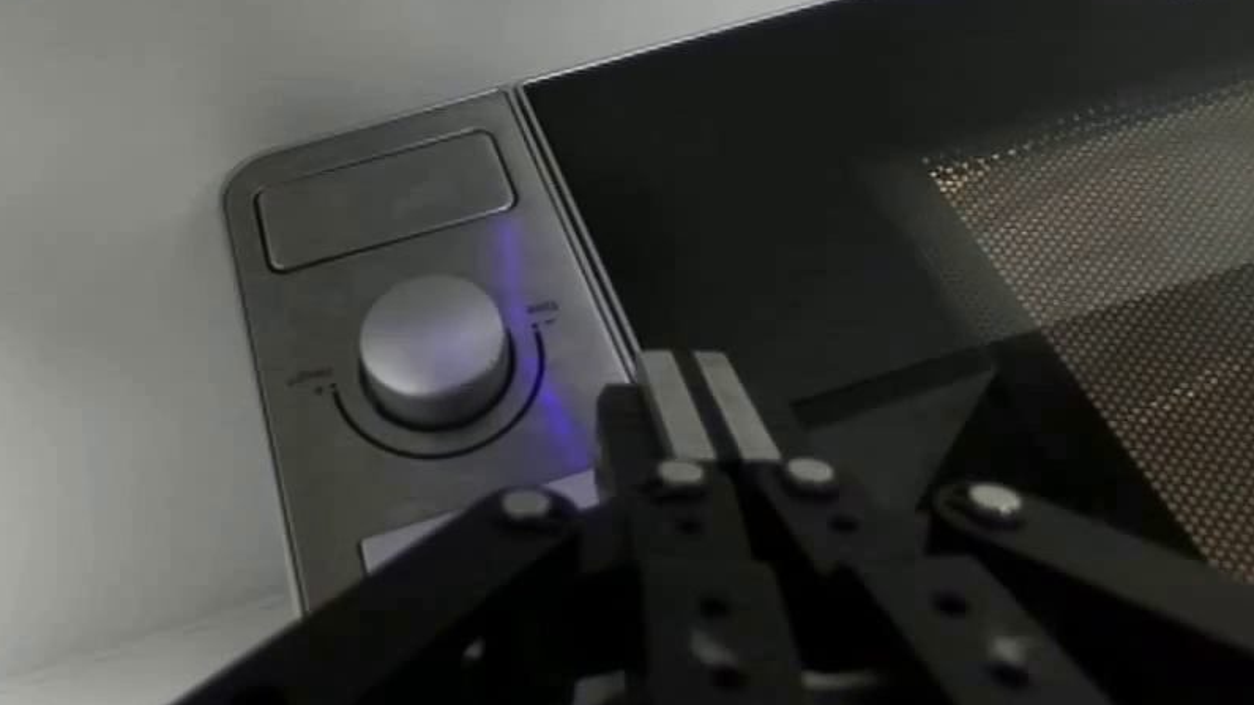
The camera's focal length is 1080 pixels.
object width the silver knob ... 30 mm
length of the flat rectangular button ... 59 mm
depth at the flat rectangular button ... 254 mm
